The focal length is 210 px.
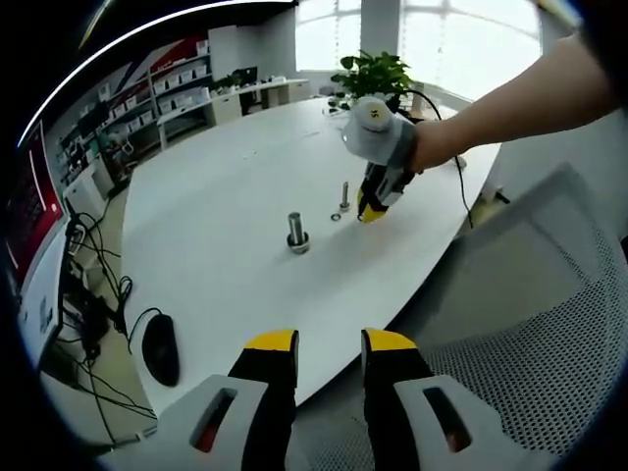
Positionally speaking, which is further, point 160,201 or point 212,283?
point 160,201

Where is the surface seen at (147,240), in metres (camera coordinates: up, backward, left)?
(-0.004, -0.353, 0.420)

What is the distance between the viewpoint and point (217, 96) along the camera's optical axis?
240.1 centimetres

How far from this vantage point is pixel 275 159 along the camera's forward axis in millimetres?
556

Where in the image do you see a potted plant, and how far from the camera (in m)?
[373,73], 0.748 m

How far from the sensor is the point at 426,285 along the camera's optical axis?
29.9 cm

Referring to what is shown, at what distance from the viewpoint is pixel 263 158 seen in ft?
1.86

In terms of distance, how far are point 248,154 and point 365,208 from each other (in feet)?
1.51

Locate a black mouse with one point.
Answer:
(160, 348)

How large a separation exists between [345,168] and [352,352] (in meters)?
0.43

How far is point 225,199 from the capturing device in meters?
0.44

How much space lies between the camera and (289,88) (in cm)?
263.8

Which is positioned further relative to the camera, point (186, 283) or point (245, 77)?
point (245, 77)

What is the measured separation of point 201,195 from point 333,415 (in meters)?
0.53

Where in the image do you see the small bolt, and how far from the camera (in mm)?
(344, 194), 379 mm

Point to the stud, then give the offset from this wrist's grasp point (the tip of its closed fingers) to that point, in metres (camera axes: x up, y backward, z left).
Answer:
(297, 231), offset (0.062, -0.179, 0.039)

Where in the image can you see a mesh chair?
[510, 383]

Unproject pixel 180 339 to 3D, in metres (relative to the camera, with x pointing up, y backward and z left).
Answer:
(-0.148, -0.225, 0.217)

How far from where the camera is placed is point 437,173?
0.52 meters

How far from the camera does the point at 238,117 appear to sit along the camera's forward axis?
246.7 centimetres

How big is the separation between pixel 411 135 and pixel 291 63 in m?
4.74

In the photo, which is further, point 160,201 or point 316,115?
point 316,115
